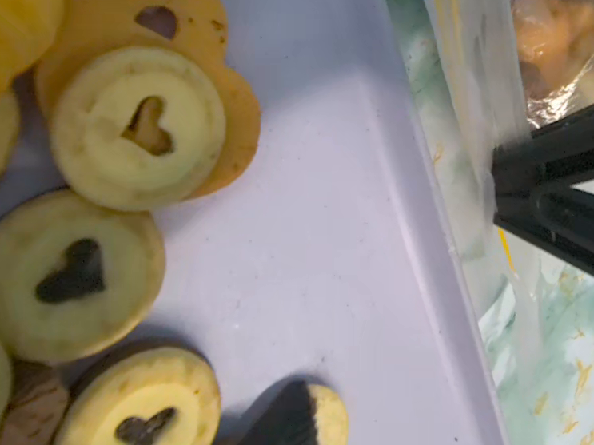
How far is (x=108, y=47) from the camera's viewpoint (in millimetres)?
111

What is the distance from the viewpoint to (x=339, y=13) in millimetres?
143

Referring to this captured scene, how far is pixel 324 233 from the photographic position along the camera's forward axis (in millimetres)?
157

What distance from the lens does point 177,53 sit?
11.4 centimetres

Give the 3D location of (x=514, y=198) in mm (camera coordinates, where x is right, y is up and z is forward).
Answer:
(49, 4, 115)

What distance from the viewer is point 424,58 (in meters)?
0.162

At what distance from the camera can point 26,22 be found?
0.300 feet

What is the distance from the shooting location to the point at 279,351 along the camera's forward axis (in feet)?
0.517

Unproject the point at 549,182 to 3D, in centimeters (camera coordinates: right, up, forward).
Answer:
(5.2, 0.7, 10.4)

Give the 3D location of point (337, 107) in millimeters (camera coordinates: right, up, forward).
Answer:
(12, 30, 150)

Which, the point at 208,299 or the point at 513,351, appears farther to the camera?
the point at 513,351

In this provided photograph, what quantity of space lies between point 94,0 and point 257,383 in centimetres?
9.4

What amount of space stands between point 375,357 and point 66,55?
115 millimetres

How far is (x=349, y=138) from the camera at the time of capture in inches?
6.05

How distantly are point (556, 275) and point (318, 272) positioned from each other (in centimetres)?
12.3

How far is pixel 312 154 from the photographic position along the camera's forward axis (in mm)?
149

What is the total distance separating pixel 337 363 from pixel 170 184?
2.97 inches

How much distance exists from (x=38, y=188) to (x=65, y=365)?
0.033 meters

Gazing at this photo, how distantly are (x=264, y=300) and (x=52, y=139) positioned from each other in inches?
2.49
